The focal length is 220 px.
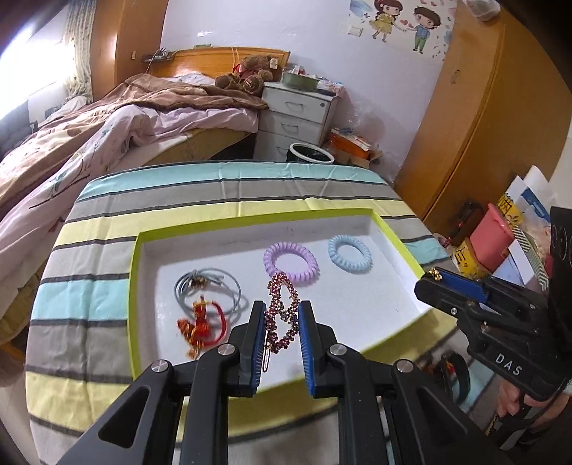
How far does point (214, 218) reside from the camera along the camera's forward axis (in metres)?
0.252

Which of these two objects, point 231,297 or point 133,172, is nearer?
point 231,297

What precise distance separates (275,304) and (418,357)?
6.64 inches

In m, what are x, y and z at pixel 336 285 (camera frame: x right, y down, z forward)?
(0.053, 0.035, 0.216)

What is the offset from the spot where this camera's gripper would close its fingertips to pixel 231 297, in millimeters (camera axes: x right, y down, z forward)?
(-45, 6, 54)

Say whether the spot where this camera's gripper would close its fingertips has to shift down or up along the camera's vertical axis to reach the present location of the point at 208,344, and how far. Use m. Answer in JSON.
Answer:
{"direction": "down", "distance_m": 0.037}

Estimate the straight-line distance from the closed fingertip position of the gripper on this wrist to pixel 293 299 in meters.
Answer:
0.009

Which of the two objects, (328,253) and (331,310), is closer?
(331,310)

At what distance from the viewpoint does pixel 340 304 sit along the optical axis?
20.2 centimetres

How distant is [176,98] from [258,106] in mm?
466

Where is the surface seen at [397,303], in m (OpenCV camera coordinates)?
(0.126, 0.059, 0.216)

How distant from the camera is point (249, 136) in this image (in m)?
1.255

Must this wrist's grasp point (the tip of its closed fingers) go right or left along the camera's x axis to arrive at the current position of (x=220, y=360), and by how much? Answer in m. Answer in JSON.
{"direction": "left", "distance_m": 0.023}

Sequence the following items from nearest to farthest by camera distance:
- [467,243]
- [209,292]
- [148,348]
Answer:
[148,348]
[209,292]
[467,243]

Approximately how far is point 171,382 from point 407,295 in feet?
0.810

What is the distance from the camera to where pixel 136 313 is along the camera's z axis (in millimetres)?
133

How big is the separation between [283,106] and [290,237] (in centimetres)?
111.2

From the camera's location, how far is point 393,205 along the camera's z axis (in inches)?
14.27

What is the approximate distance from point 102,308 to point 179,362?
0.091 meters

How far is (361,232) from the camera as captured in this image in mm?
284

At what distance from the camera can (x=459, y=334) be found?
0.652ft

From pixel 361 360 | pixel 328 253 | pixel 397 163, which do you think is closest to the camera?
pixel 361 360

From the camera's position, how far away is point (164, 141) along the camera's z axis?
65.1 cm

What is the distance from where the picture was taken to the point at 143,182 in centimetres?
27.2

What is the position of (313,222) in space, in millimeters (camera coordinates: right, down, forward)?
(35, -33, 252)

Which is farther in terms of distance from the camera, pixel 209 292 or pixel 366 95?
pixel 366 95

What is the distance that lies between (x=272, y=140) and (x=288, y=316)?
4.215ft
